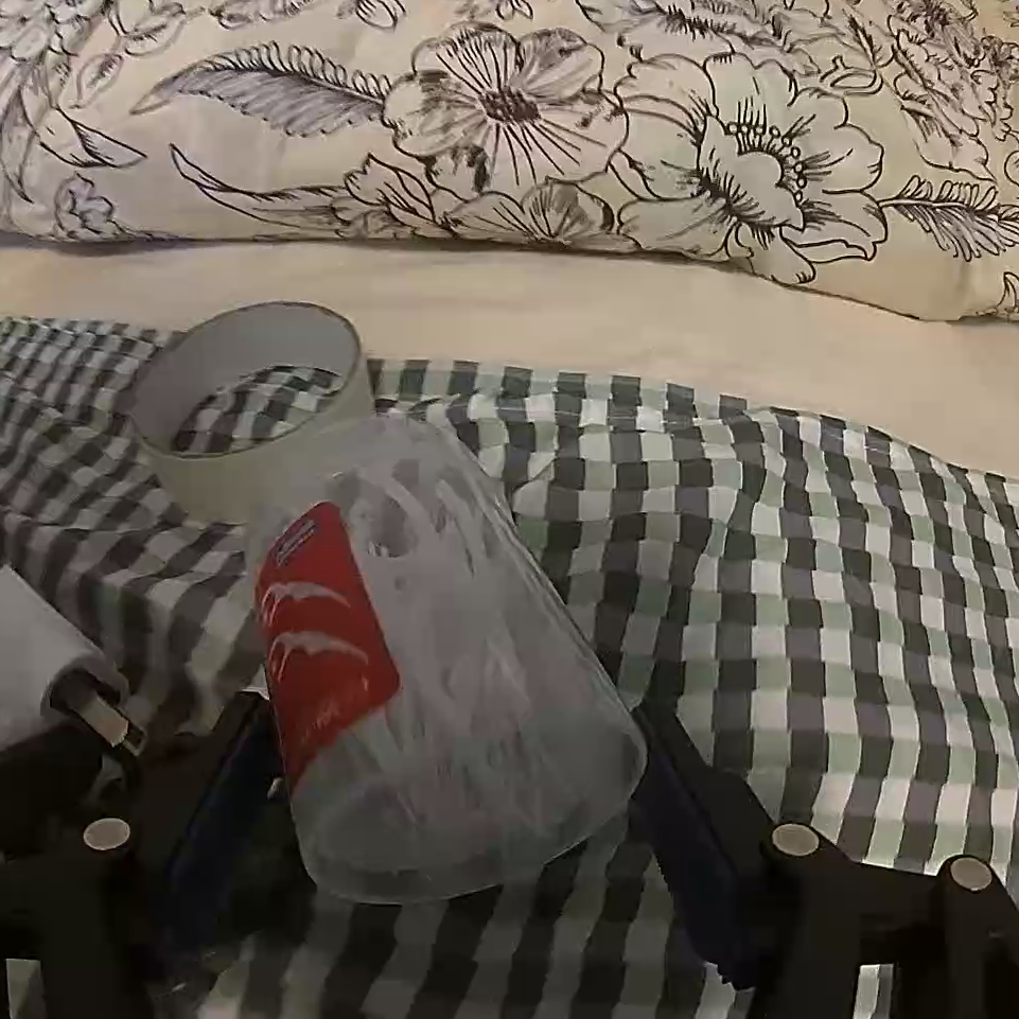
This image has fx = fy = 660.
In this photo, the way the tape roll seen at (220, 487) must go, left or right, to reach the white bottle is right.
Looking at the image, the white bottle is positioned relative to the tape roll in this vertical direction: down.
Distance to the camera of the tape roll, compared with the white bottle: farther.
